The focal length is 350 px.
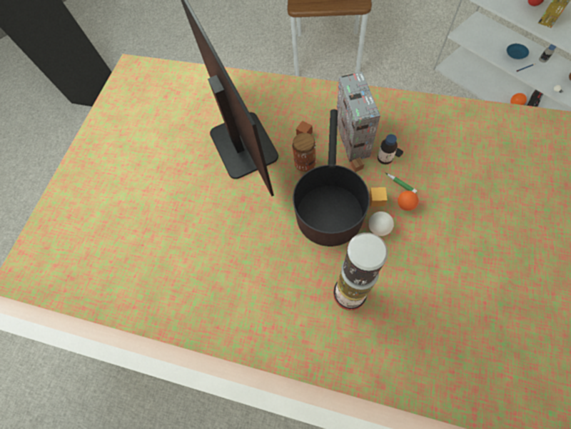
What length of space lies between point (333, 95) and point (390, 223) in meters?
0.52

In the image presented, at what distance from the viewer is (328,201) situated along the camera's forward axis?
3.383ft

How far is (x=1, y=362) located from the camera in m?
1.69

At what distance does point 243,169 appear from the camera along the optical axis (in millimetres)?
1093

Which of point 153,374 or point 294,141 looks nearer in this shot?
point 153,374

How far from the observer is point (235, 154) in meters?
1.12

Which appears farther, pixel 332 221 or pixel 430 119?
pixel 430 119

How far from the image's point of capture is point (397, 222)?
99.1 cm

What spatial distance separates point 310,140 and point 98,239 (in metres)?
0.70

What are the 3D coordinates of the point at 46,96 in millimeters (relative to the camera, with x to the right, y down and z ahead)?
(-1628, -798, 2373)

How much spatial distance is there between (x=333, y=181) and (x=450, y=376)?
576mm

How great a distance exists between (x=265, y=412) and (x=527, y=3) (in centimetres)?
225.1

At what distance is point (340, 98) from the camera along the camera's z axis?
3.321ft

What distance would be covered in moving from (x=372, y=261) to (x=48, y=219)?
102.7 cm

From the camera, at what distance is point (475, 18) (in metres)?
1.99

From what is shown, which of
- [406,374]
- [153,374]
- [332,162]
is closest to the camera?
[153,374]

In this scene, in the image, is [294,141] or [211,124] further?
[211,124]

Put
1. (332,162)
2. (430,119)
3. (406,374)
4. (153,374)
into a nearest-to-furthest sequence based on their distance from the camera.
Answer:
1. (153,374)
2. (406,374)
3. (332,162)
4. (430,119)

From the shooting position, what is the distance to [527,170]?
1020 millimetres

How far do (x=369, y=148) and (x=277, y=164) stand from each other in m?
0.28

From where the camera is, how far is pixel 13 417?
1.59 meters

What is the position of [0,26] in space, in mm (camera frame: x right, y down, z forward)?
(-1468, -965, 1797)

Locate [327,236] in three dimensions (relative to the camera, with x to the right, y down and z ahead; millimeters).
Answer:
(109, 56, 897)
